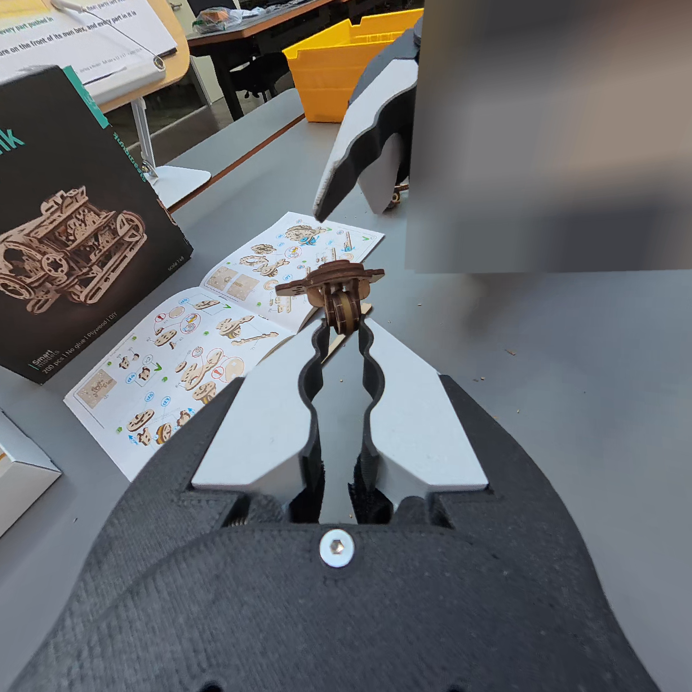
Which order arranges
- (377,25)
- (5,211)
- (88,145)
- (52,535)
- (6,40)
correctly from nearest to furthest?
1. (52,535)
2. (5,211)
3. (88,145)
4. (6,40)
5. (377,25)

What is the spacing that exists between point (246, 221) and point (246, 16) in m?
2.752

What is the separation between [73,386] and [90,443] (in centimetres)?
7.1

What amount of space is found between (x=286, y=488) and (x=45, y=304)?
0.306m

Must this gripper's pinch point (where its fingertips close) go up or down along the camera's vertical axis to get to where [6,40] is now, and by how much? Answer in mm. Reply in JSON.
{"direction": "up", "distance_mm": 281}

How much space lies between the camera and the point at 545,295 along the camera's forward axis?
0.769ft

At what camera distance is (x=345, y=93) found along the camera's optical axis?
19.09 inches

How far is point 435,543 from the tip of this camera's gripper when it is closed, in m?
0.114

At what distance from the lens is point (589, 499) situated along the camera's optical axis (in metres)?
0.152

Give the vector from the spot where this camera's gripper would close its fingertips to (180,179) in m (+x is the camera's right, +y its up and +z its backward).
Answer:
(-0.277, 0.265, -0.334)

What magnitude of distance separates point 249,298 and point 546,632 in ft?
0.926

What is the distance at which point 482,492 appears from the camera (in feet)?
0.206

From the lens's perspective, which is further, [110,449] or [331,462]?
[110,449]

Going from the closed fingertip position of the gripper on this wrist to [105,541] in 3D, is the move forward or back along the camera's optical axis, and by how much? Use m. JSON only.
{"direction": "back", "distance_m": 0.098}

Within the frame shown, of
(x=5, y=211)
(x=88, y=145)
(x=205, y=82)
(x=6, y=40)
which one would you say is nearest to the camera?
(x=5, y=211)

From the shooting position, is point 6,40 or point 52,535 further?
point 6,40

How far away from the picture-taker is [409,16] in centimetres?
51.9

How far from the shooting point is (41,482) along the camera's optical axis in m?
0.198

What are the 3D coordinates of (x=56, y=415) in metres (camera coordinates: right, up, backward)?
(-0.241, -0.057, -0.241)

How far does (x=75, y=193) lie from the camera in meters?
0.239

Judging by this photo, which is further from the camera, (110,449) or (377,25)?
(377,25)

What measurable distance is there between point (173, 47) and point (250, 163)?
153mm

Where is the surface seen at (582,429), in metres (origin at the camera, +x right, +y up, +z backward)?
(0.140, -0.049, -0.172)

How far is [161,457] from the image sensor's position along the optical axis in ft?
0.229

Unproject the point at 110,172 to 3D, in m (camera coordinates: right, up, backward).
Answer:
(-0.207, 0.153, -0.255)

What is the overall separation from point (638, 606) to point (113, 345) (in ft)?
1.313

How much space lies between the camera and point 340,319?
125 mm
